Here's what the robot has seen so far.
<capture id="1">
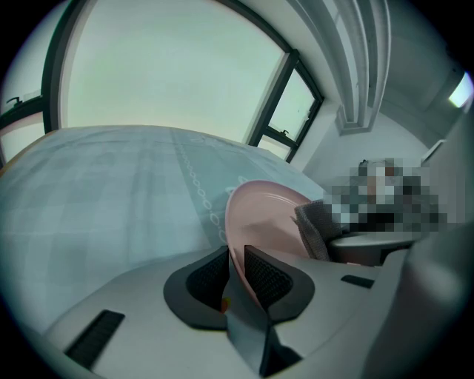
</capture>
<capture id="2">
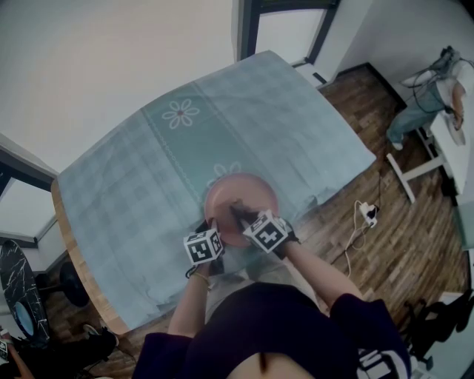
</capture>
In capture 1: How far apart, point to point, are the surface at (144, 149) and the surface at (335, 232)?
Approx. 37.9 centimeters
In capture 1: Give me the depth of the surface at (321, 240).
Approx. 9.9 centimeters
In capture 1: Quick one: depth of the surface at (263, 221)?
Approx. 15.9 centimeters
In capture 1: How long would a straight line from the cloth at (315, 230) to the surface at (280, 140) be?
Approx. 149.9 centimeters
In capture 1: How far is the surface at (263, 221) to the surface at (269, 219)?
Approx. 1.4 centimeters
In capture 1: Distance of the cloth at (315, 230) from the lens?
Approx. 10.2 centimeters
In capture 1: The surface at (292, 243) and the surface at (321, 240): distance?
Approx. 5.7 centimeters
